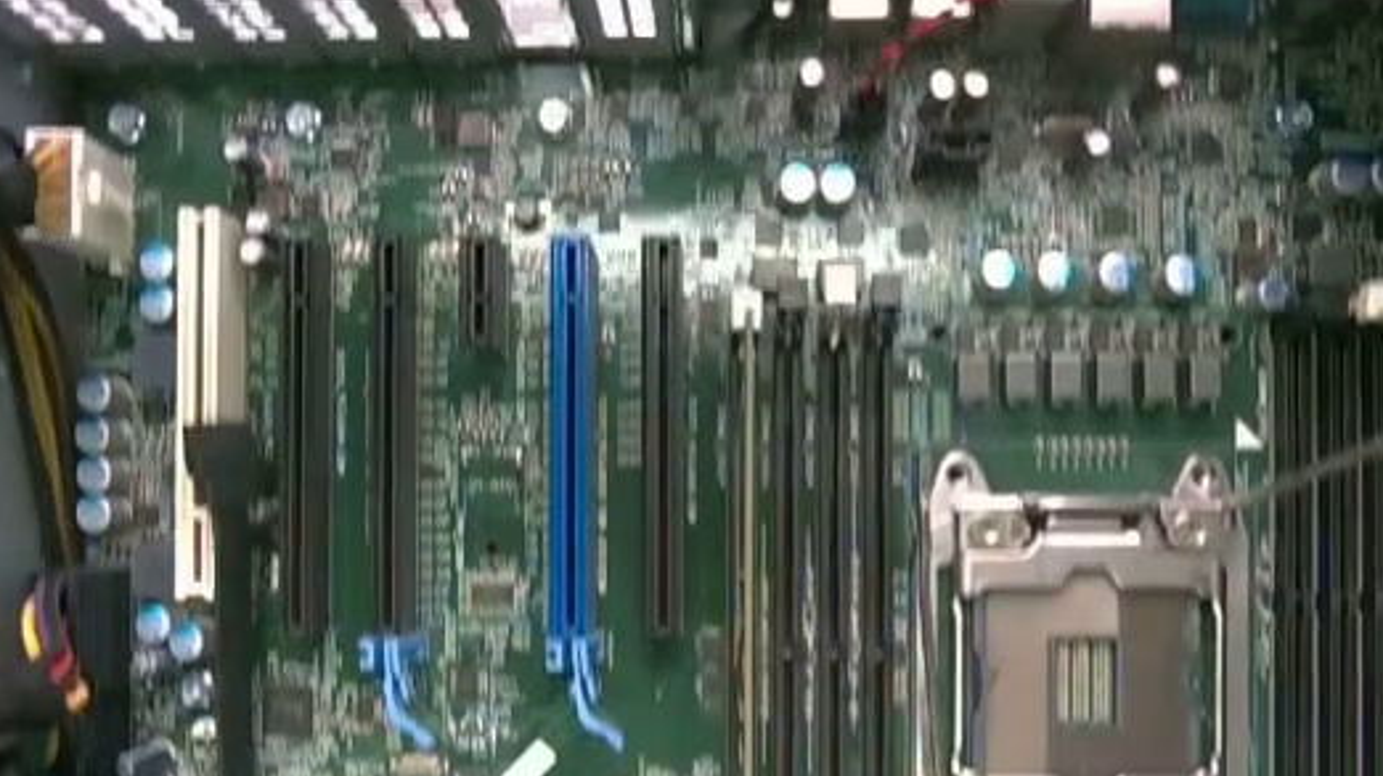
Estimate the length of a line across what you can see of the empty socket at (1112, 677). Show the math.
Actual span ≈ 6.5 cm
Edge pixels: (961, 681), (1247, 674)
Apparent span = √((1247 - 961)² + (681 - 674)²) = 286 px
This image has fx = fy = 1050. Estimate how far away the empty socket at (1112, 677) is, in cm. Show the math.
Distance = focal length · actual span / apparent span = 1050 · 6.5 / 286 = 23.9 cm
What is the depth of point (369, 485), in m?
0.24
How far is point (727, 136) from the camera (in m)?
0.24
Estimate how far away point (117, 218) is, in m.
0.23
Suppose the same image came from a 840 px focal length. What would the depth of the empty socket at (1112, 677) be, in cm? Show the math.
Distance = focal length · actual span / apparent span = 840 · 6.5 / 286 = 19.1 cm
